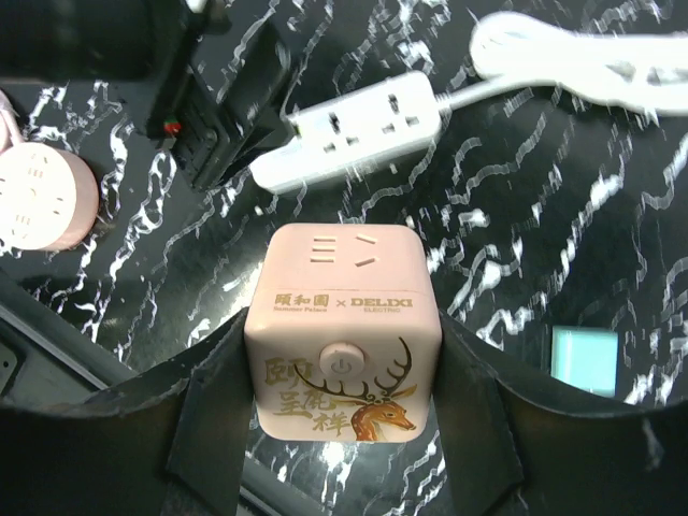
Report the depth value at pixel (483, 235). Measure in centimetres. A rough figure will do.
I'd say 35 cm.
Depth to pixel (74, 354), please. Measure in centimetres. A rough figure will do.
Approximately 42 cm.
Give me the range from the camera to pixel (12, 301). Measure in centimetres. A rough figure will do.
That's 43 cm.
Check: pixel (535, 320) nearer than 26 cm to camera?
no
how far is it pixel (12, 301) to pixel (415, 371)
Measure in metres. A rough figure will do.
The distance is about 0.48 m.
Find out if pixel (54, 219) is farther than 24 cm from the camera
yes
